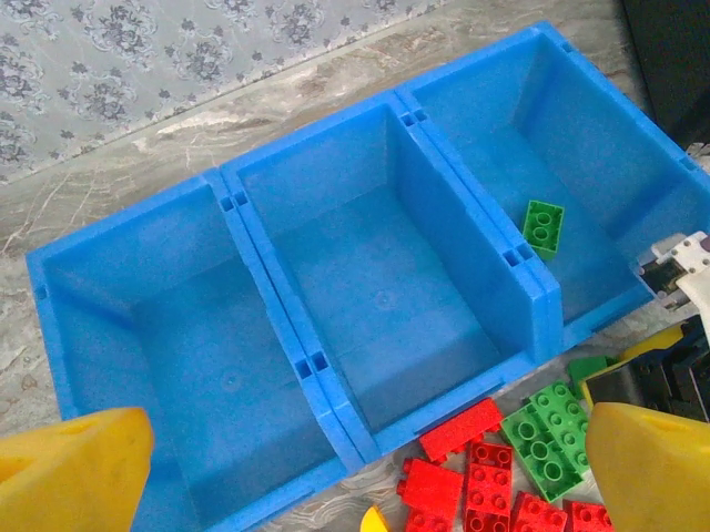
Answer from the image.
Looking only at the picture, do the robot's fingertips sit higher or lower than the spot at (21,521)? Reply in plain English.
In the picture, the robot's fingertips appear higher than the spot at (21,521).
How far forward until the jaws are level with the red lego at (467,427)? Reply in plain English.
Estimated 6.8 in.
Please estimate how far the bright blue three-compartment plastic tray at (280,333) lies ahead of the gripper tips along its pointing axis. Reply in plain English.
6.4 in forward.
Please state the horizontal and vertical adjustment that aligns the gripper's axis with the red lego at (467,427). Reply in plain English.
To line the gripper up with the red lego at (467,427) in its own frame, it should move 3.0 in right and 7.0 in down.
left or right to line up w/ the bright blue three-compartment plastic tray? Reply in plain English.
I'd say left.
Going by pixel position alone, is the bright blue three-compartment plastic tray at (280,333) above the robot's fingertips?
Yes.
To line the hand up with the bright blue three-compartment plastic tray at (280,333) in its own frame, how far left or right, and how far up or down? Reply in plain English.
It's 2.1 in left and 3.4 in down in the gripper's frame.
